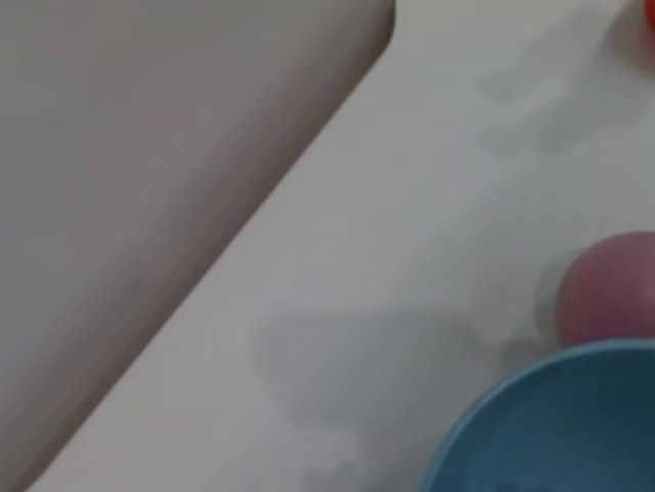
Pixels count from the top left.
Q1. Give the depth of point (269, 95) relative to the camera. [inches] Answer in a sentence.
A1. Measured from the camera, point (269, 95) is 14.4 inches away.

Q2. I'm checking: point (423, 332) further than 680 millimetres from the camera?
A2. No

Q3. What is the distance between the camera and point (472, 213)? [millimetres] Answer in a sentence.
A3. Along the camera's viewing axis, point (472, 213) is 324 millimetres out.

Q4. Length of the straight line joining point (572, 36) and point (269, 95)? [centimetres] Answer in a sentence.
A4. The distance of point (572, 36) from point (269, 95) is about 17.7 centimetres.

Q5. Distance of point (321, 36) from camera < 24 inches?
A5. Yes

